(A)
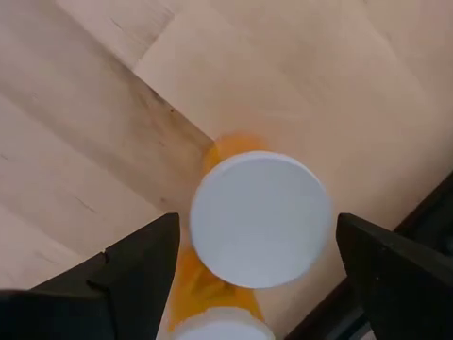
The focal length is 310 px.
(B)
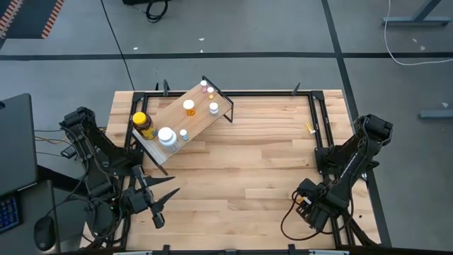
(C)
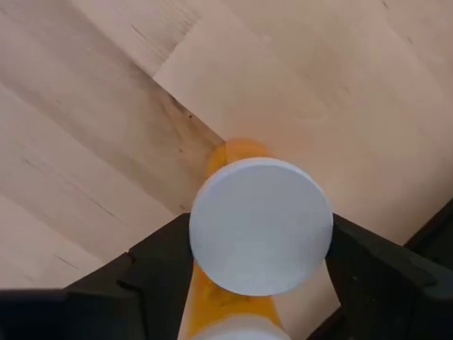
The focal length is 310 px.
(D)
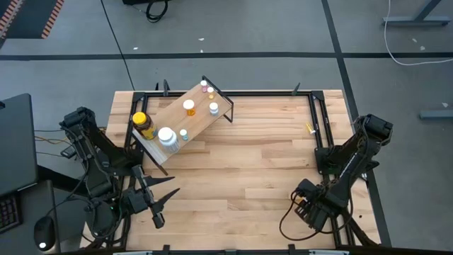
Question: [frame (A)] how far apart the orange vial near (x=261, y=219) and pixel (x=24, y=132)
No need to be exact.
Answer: approx. 12 centimeters

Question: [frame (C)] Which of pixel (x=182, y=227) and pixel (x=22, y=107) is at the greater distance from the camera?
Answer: pixel (x=22, y=107)

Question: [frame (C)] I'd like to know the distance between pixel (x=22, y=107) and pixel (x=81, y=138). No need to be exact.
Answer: approx. 3 centimeters

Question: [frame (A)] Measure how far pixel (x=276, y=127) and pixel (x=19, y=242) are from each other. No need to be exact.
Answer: approx. 14 centimeters

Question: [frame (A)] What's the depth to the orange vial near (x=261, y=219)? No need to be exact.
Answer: approx. 8 centimeters

